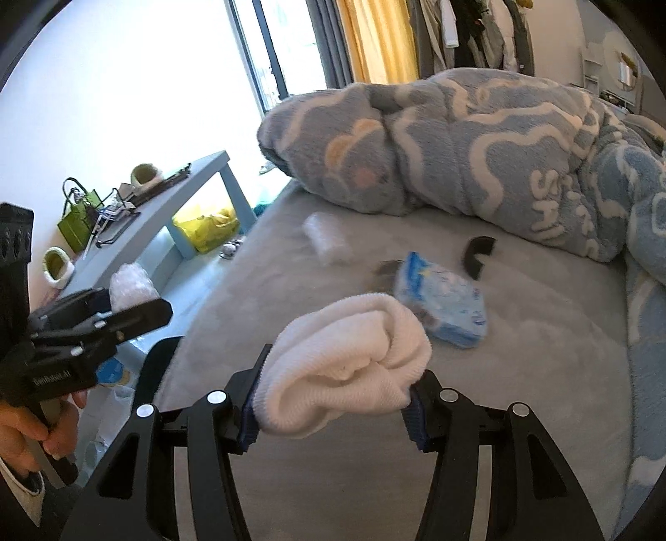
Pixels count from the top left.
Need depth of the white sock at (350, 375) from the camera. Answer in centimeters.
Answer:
Approximately 7.2 centimeters.
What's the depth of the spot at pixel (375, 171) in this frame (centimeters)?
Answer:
Approximately 25.1 centimeters.
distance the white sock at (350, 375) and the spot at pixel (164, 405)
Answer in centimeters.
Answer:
Approximately 19.9 centimeters.
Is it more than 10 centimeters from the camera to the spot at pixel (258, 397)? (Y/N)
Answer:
N.
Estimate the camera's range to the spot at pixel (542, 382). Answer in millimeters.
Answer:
Approximately 125 millimeters.
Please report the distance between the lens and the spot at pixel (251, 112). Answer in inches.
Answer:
Approximately 68.6 inches.
